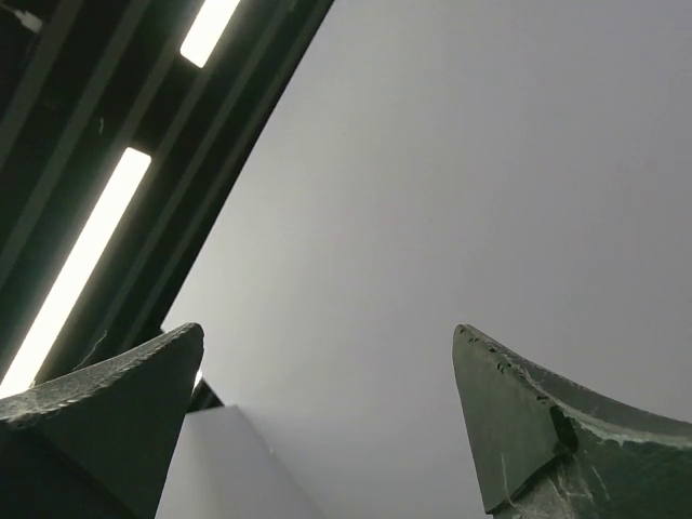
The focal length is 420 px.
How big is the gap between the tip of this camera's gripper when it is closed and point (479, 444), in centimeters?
6.0

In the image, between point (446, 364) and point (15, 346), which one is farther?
point (15, 346)

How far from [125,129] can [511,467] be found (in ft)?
5.809

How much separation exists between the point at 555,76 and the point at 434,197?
240 mm

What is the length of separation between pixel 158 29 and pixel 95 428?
1.773 metres

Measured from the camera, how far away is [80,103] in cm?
140.1

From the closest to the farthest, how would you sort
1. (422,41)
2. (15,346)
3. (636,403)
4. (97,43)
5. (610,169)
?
(636,403)
(610,169)
(422,41)
(97,43)
(15,346)

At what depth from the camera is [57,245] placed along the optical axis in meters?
1.596

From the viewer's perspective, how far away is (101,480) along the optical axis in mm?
87

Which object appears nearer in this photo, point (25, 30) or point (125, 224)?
point (25, 30)

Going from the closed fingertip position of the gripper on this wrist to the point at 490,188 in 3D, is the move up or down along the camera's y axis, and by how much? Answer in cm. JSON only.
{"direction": "up", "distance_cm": 13.6}

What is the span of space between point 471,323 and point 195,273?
2.016 ft

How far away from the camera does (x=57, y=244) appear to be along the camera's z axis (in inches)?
62.77

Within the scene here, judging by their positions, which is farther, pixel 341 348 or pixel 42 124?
pixel 42 124

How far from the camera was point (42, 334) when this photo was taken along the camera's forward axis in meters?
1.726

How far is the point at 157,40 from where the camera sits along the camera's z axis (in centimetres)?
149.5

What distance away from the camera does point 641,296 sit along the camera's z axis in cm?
52.3

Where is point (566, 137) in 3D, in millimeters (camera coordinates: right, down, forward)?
(301, -176, 585)

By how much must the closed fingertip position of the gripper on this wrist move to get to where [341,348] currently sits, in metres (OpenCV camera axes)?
(-0.009, 0.121, 0.573)

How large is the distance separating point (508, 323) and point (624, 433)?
57.1 centimetres

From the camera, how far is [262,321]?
815 mm

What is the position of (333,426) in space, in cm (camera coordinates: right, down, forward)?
(-3.0, 27.6, 71.0)

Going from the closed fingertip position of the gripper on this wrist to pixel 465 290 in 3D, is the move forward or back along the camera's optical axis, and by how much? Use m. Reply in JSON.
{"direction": "forward", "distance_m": 0.482}

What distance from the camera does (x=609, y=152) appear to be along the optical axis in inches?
21.95

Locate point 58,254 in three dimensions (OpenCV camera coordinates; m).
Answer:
(-1.135, -0.033, 1.614)

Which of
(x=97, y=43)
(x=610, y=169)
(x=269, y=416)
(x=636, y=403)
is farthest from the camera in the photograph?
(x=97, y=43)

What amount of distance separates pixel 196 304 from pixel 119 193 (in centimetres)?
100.4
